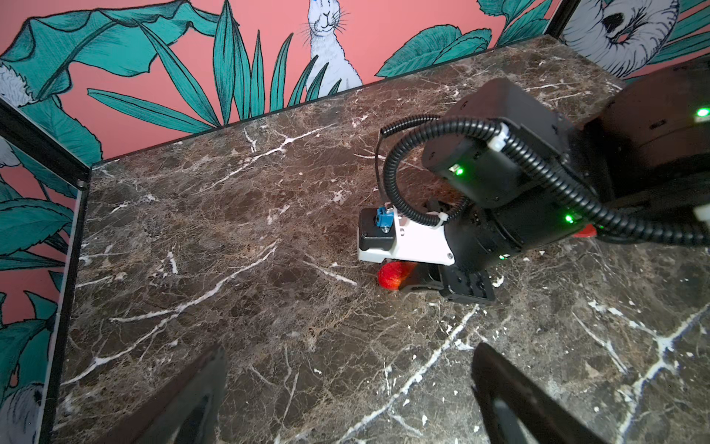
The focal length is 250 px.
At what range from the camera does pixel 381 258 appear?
0.24 meters

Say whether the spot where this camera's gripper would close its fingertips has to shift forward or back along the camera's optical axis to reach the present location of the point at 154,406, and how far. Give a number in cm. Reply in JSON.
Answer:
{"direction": "back", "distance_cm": 3.1}

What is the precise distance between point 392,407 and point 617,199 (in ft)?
0.89

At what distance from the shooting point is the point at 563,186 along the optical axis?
137 millimetres

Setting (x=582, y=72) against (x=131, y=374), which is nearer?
(x=131, y=374)

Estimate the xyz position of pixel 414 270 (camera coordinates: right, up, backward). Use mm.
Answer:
(71, -57, -275)

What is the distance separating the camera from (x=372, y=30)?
514 millimetres

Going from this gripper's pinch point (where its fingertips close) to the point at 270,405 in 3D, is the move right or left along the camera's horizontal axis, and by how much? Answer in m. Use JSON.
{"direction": "left", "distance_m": 0.088}

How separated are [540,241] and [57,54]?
25.46 inches

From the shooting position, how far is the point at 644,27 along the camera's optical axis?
1.779ft

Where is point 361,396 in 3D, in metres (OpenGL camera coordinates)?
(0.013, -0.192, -0.283)

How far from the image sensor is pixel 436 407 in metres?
0.28

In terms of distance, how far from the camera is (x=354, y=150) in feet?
1.58

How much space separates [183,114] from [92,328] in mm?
362

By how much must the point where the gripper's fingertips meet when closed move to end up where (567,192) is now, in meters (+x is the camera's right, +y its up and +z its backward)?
(0.121, 0.063, -0.043)

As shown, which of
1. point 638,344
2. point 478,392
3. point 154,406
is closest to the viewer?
point 154,406

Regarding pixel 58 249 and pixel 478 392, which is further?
pixel 58 249

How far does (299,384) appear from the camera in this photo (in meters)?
0.29

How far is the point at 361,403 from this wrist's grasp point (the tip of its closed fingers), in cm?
23.7

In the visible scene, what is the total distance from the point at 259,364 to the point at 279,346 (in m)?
0.03

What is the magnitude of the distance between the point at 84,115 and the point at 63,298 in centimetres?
28.6

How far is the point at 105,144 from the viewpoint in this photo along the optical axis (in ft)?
1.55

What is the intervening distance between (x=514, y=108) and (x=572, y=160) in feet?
0.14

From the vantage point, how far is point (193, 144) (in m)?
0.49

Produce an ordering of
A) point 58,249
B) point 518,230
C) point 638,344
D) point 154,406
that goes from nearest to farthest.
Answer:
1. point 154,406
2. point 518,230
3. point 638,344
4. point 58,249

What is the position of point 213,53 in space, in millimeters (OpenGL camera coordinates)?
(-240, 265, -439)

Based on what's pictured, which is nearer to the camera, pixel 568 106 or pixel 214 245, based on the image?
pixel 214 245
